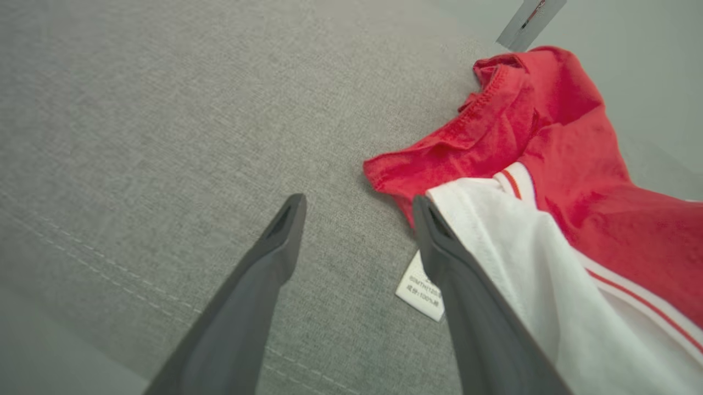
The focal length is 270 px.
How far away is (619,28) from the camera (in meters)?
0.54

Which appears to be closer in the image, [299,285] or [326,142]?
[299,285]

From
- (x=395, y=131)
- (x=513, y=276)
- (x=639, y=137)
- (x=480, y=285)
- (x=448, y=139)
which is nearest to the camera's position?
(x=480, y=285)

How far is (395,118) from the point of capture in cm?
18.6

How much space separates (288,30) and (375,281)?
19.5cm

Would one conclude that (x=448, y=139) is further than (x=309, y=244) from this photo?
Yes

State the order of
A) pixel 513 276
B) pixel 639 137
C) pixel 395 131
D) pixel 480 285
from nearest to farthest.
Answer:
pixel 480 285
pixel 513 276
pixel 395 131
pixel 639 137

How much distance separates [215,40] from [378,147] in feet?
0.44

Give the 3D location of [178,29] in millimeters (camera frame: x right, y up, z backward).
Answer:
(-116, 108, -175)

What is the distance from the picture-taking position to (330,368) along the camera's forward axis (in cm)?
11.6

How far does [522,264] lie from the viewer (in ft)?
0.43

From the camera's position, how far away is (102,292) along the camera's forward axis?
0.11m

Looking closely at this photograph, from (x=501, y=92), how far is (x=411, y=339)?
149 mm

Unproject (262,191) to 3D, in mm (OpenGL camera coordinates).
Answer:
(-46, -1, -139)

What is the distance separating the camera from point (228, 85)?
16.2cm

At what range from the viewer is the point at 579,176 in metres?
0.18

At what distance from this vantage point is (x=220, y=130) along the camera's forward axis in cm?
14.7

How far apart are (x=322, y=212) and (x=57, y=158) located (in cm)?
13.0

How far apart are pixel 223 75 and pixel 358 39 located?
12.0cm

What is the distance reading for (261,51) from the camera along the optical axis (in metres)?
0.18

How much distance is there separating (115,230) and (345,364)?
0.393 ft

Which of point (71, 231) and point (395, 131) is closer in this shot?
point (71, 231)

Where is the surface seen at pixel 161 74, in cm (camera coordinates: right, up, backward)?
(-11.1, 6.7, -15.3)
